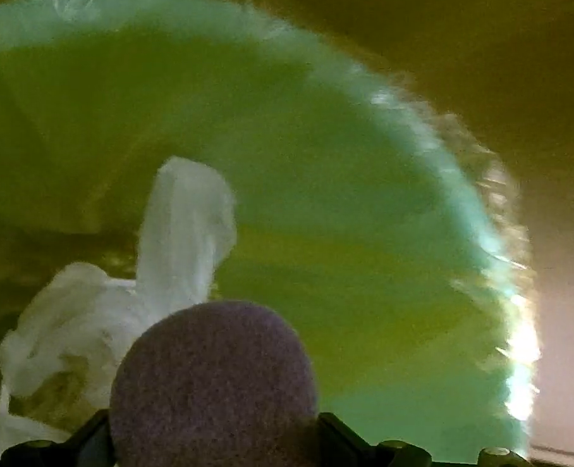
How far into the scene is point (305, 383), counting from the camera? No need to be exact.
13 centimetres
For this image, determine the depth of the purple sponge seen at (213, 397). No need to be exact.
12 centimetres
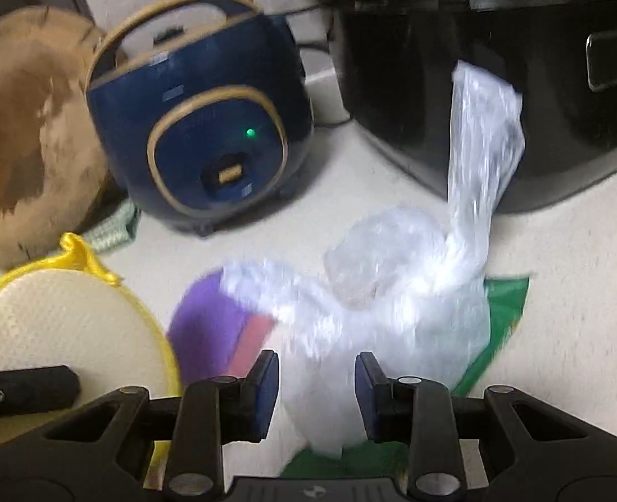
How far into the scene is the pale table seen at (591, 303), counting from the camera? No need to be exact.
22 centimetres
For this image, determine the depth of point (605, 221). No need to be exact.
27 centimetres
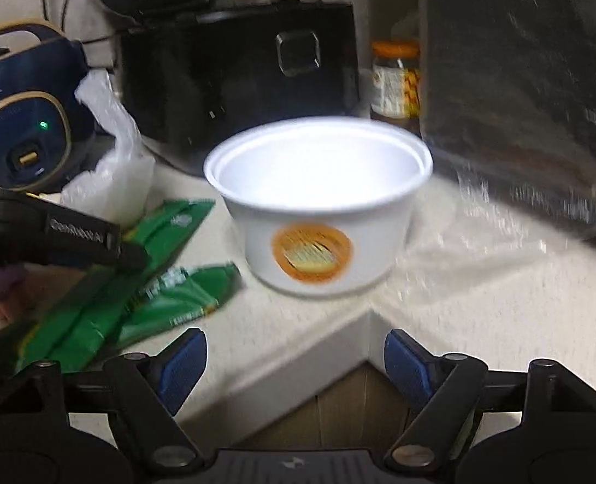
How far into the scene is point (246, 100), counting from the camera? No need to be exact.
37 centimetres
For this image, determine the depth of the black foil-wrapped block seen at (573, 51). No need to be exact.
21 centimetres
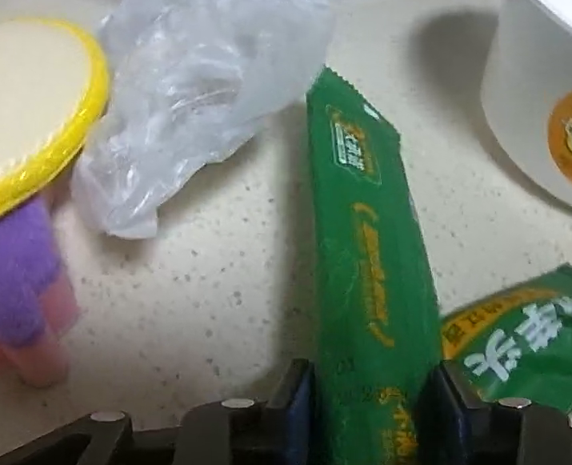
How far into the scene is the long green wrapper seen at (368, 218), counting from the camera? No need to be exact.
17 centimetres
For this image, determine the depth of point (298, 189). No need to be exact.
23 centimetres
